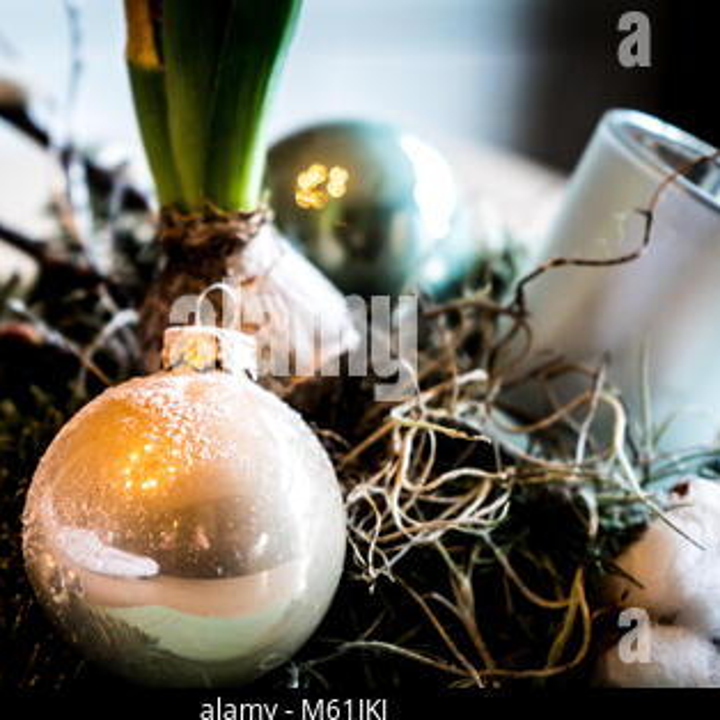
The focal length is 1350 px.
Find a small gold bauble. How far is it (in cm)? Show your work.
Position in the image: (186, 526)
Edge pixels: (182, 682), (191, 329)
Size in the image = sqrt((191 - 182)^2 + (682 - 329)^2) = 353 px
Actual size: about 6.5 cm
Depth = focal length * actual size / size in the image = 1350 * 6.5 / 353 = 24.9 cm
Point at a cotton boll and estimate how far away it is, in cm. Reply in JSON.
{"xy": [707, 567], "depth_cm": 27.4}
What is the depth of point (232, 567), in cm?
24.2
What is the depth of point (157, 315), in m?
0.32
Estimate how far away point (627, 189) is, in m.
0.33
